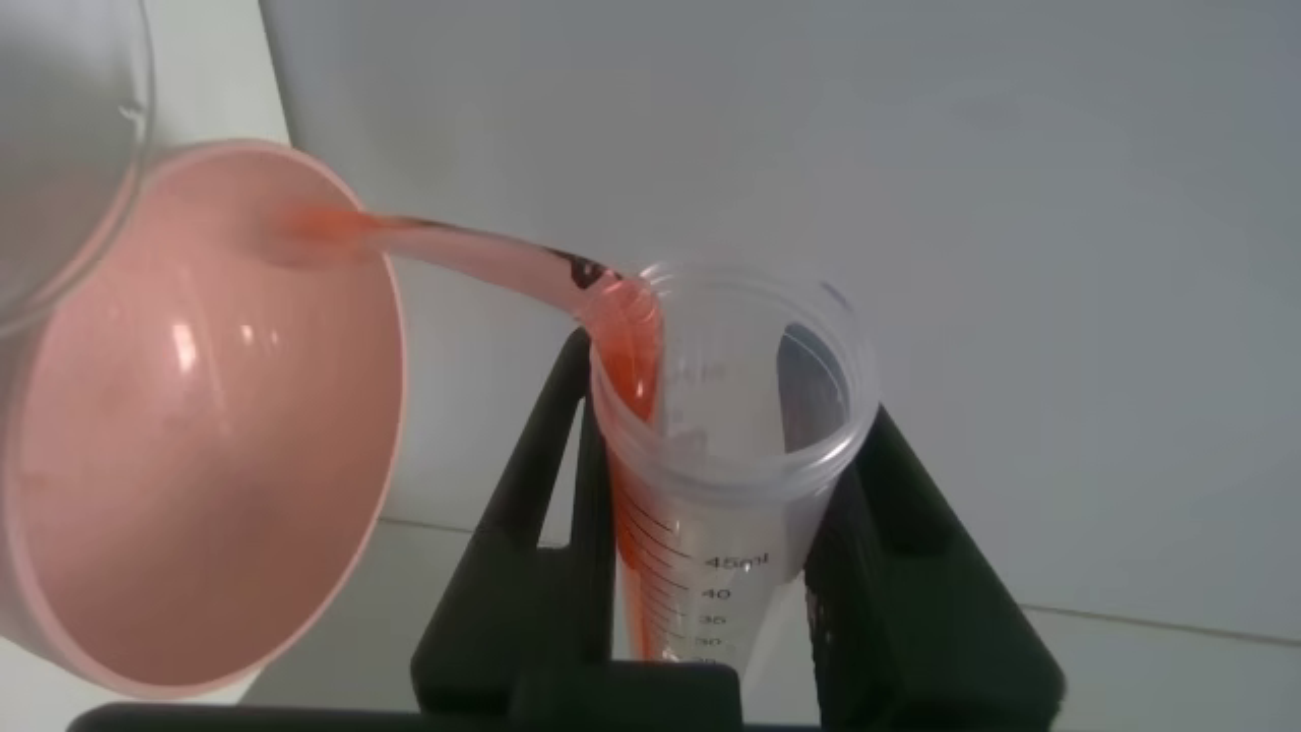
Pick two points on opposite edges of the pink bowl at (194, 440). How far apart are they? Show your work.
Actual size ~ 14.1 cm
Opposite edges: (110, 688), (308, 157)
Size in pixels = sqrt((308 - 110)**2 + (688 - 157)**2) = 567 px
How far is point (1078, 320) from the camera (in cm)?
27.4
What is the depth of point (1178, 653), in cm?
35.3
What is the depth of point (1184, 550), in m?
0.323
